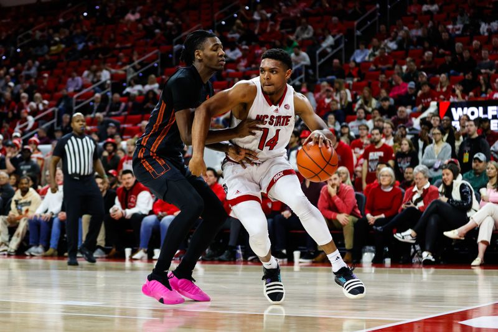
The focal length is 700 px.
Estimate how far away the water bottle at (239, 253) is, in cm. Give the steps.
Edge pixels: (239, 245), (239, 261)
True span ≈ 22.9 cm
Span in the image = 261 - 245 = 16 px
Distance = focal length · true span / span in the image = 700 · 22.9 / 16 = 1001.9 cm
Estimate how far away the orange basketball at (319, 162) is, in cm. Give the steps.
Edge pixels: (296, 162), (338, 162)
True span ≈ 25.7 cm
Span in the image = 338 - 296 = 42 px
Distance = focal length · true span / span in the image = 700 · 25.7 / 42 = 428.3 cm
